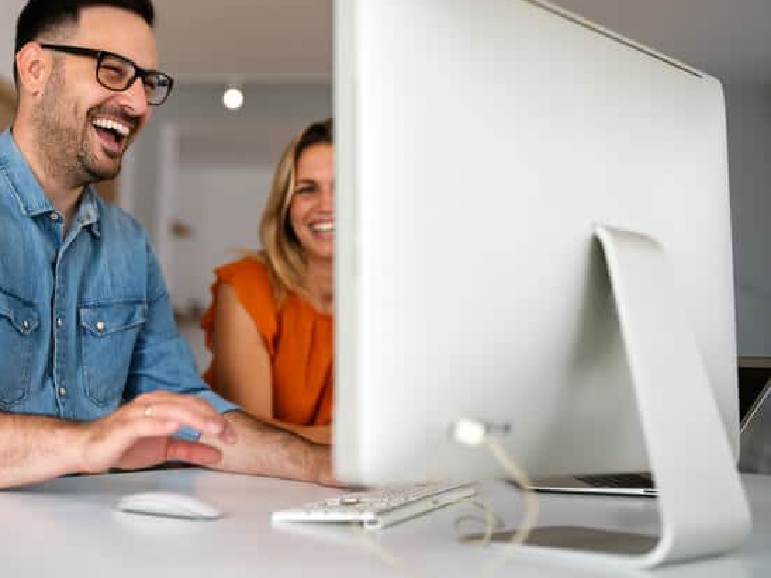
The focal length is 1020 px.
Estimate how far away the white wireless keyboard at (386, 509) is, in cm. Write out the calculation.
Edge pixels: (271, 514), (476, 492)
Physical size ≈ 22.3 cm
Apparent size = √((476 − 271)² + (514 − 492)²) = 206 px
Distance from the camera = focal length × physical size / apparent size = 1020 × 22.3 / 206 = 110.4 cm
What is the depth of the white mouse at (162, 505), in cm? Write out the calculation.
Edge pixels: (117, 501), (222, 512)
Physical size ≈ 10.7 cm
Apparent size = √((222 − 117)² + (512 − 501)²) = 106 px
Distance from the camera = focal length × physical size / apparent size = 1020 × 10.7 / 106 = 103.0 cm
